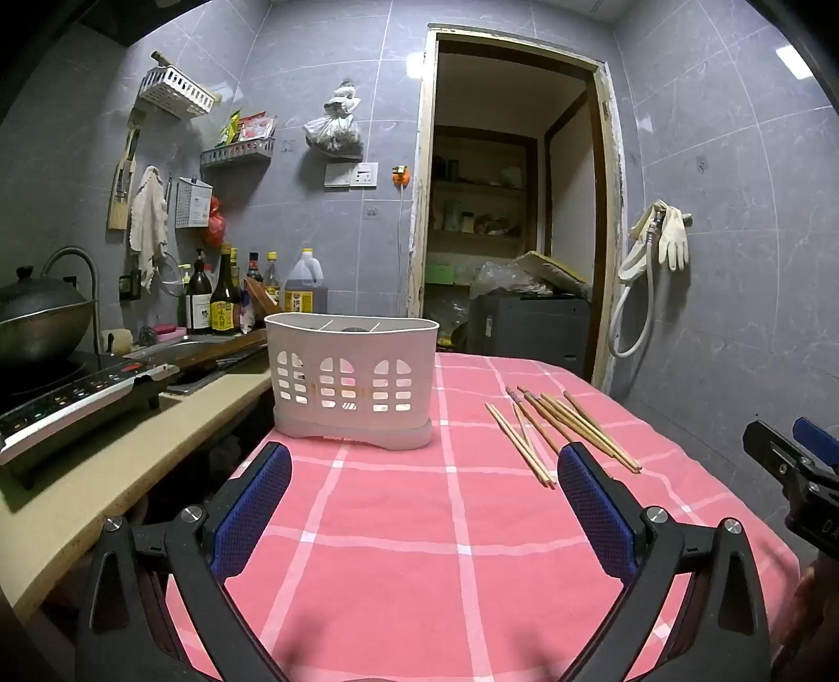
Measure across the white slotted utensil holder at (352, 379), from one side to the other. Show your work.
Real size ~ 14.0 cm
Edges: (344, 439), (352, 315)
Size in the image = sqrt((352 - 344)**2 + (439 - 315)**2) = 124 px
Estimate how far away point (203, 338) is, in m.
0.761
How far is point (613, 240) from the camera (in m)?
0.967
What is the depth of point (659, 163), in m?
0.754
